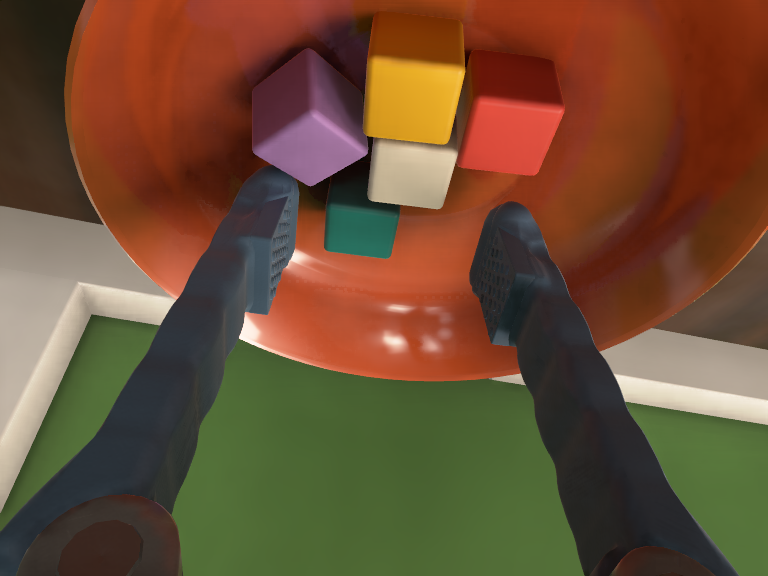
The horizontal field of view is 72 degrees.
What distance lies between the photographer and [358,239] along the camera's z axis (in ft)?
0.587

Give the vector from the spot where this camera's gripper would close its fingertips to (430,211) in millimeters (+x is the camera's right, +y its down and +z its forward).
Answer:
(16, -10, 24)

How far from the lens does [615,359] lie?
0.382 m

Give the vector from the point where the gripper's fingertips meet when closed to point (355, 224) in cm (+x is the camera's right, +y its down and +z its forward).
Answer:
(-1.1, -0.2, -0.3)

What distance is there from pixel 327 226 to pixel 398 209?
24 millimetres

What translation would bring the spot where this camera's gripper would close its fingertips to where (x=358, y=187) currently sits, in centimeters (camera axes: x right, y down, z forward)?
(-1.0, -1.4, -0.3)

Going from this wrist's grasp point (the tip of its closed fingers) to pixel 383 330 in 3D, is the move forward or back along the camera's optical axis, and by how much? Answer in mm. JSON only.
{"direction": "forward", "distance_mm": 44}

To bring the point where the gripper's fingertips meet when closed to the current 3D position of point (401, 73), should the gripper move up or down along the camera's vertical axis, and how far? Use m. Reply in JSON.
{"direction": "up", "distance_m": 0.033}

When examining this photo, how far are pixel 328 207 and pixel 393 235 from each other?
24mm

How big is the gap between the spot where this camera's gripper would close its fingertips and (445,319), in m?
0.060

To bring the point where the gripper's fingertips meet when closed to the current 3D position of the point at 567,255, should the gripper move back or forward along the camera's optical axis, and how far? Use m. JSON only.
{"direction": "forward", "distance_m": 0.021}

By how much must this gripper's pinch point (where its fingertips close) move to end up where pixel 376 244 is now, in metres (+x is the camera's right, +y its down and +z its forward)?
(-0.004, 0.004, 0.005)

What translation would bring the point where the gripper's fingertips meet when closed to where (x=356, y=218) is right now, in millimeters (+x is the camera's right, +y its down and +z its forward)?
(-10, -4, -5)

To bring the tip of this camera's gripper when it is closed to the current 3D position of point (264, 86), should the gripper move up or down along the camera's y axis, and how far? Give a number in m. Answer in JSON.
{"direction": "up", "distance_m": 0.038}

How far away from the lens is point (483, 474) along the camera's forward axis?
1.140 ft

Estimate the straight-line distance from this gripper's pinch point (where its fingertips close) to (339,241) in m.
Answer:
0.017

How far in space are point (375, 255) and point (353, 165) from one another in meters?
0.032

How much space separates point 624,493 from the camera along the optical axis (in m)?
0.090

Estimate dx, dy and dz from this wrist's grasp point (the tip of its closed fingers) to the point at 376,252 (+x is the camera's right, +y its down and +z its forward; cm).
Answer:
(-0.4, 0.6, 0.8)

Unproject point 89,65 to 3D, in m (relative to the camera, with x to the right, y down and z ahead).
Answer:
(-0.062, -0.047, 0.111)
